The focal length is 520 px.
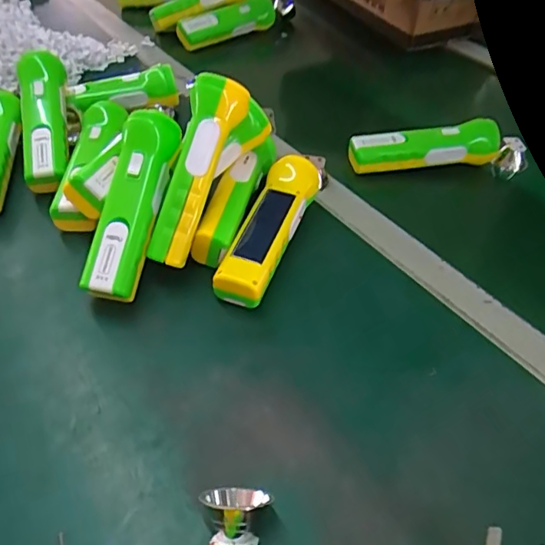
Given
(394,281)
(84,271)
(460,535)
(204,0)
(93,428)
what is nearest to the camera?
(460,535)

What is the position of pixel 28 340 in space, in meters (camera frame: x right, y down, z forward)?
(-0.194, 0.054, 0.414)

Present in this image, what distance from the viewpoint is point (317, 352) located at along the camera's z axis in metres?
0.411

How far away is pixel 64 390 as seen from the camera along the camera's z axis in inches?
14.98

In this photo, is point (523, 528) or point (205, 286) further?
point (205, 286)

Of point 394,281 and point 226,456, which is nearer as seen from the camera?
point 226,456

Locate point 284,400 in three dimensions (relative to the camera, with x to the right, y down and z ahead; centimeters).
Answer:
(0.9, 9.4, 38.2)

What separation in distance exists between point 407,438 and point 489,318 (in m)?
0.145

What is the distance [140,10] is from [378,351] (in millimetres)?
813

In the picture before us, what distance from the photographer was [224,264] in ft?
1.408

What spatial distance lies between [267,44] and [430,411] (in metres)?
0.753

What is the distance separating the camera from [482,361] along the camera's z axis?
16.18 inches

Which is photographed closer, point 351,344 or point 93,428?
point 93,428

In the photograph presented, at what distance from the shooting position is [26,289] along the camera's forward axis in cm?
45.0

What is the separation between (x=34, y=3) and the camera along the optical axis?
0.877 m

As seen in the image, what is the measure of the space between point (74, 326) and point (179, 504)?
176 mm

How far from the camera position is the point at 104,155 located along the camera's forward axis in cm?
47.9

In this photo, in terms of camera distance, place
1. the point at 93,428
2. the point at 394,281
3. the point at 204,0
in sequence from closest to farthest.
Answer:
the point at 93,428
the point at 394,281
the point at 204,0

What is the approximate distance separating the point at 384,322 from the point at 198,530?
21.6 centimetres

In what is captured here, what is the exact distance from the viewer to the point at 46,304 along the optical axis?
0.438 meters

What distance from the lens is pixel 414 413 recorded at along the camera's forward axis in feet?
1.230

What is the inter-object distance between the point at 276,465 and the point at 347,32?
2.962 ft

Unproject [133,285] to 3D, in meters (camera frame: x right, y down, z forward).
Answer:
(-0.114, 0.010, 0.424)
